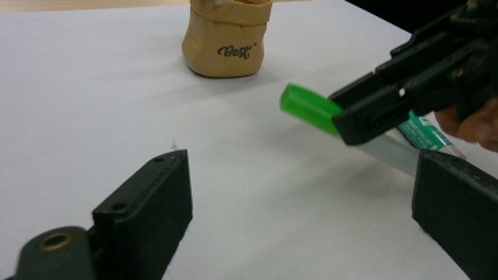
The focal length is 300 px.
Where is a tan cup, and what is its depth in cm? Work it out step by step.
Position in the image: (223, 51)
Endpoints: (189, 24), (263, 36)
Size in the image = sqrt((263 - 189)**2 + (36 - 24)**2) = 75 px
Physical size ~ 7.1 cm
Distance from the camera = focal length * physical size / size in the image = 300 * 7.1 / 75 = 28.4 cm
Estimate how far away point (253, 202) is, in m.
0.198
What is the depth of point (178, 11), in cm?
41.7
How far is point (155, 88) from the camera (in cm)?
26.9
